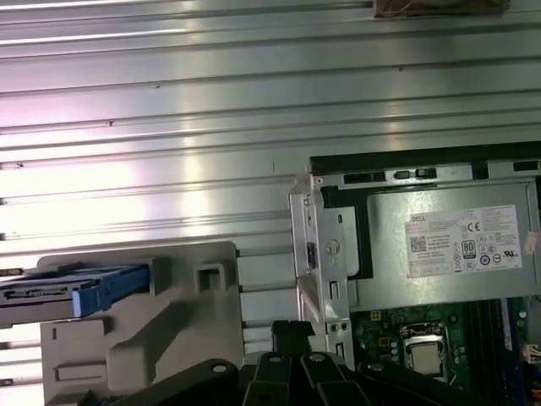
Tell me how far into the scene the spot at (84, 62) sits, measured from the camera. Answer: 15.0in.
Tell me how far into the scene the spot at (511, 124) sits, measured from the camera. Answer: 15.2in.
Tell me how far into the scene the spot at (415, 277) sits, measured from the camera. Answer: 8.7in.
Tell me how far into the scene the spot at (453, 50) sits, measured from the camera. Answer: 15.2in.
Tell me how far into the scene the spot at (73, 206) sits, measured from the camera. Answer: 14.7in.
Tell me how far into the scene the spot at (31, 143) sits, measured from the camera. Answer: 14.8in.
